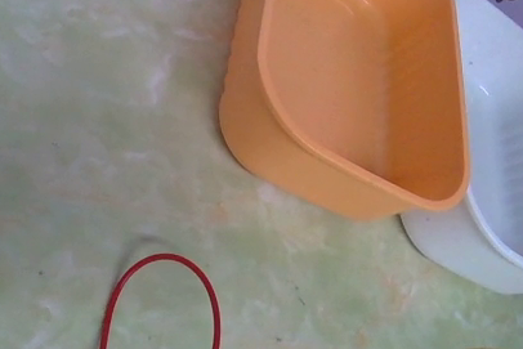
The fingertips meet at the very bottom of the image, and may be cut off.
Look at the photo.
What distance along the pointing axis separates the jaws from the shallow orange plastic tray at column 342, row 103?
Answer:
roughly 29.5 centimetres
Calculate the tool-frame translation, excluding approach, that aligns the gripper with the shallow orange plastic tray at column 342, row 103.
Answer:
10.4 centimetres right, 6.1 centimetres down
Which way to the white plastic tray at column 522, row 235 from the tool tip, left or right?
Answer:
right
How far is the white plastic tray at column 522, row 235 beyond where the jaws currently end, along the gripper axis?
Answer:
roughly 28.9 centimetres
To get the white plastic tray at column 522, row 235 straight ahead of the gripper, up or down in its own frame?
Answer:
down
